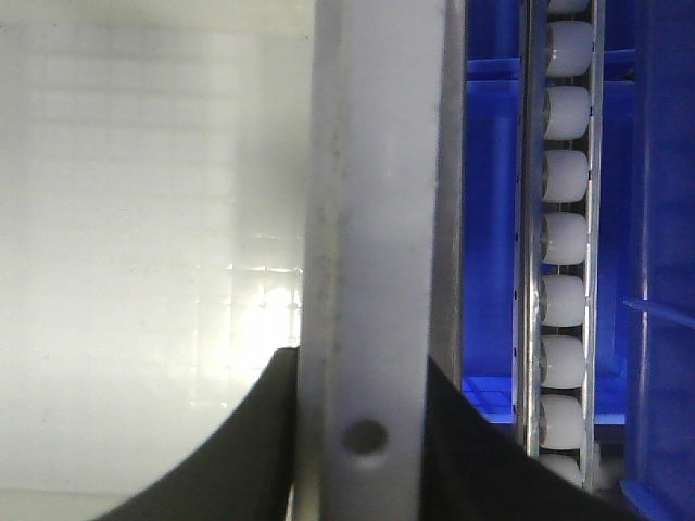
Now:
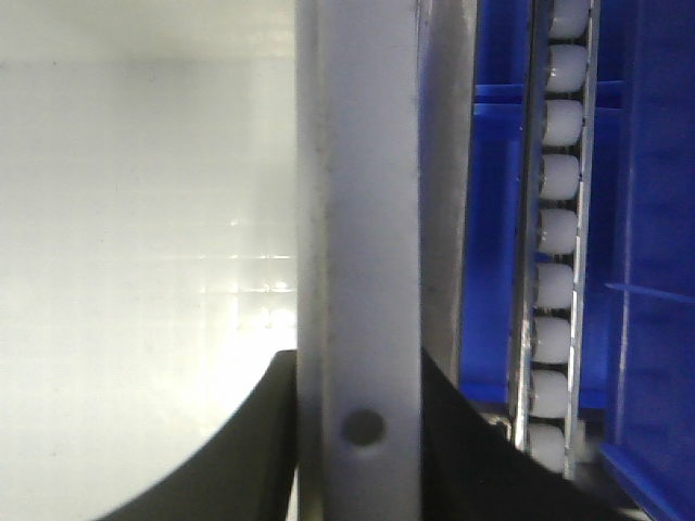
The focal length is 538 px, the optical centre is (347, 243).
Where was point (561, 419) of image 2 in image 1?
[576, 450]
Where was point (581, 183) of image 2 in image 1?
[590, 183]
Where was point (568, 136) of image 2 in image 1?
[573, 128]
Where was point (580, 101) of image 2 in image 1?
[586, 87]
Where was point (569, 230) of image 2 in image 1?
[578, 237]
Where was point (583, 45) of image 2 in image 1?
[588, 20]
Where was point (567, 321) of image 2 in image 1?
[579, 340]
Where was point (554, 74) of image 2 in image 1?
[555, 56]
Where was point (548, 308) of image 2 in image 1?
[557, 327]
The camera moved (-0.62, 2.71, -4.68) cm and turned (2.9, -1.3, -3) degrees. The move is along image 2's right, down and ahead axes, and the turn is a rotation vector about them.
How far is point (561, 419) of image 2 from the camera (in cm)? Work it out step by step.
Same point in image 1: (576, 450)
Lens distortion: small
Corrected for the turn = (576, 450) rotated by (-2.9, 1.3, 3) degrees = (583, 497)
Shift in y = 497 - 419 = 78 px
Pixels from centre = 497 - 243 = 254 px
Depth = (focal length · move down - pixels from centre · move ahead) / shift = (538 · 2.71 - 254 · (-4.68)) / 78 = (1457.98 - (-1188.72)) / 78 = 2646.7 / 78 = 33.9 cm
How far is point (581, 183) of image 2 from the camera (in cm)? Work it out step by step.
Same point in image 1: (590, 183)
Lens distortion: small
Corrected for the turn = (590, 183) rotated by (-2.9, 1.3, 3) degrees = (606, 223)
Shift in y = 223 - 183 = 40 px
Pixels from centre = 223 - 243 = -20 px
Depth = (focal length · move down - pixels from centre · move ahead) / shift = (538 · 2.71 - (-20) · (-4.68)) / 40 = (1457.98 - 93.6) / 40 = 1364.38 / 40 = 34.1 cm
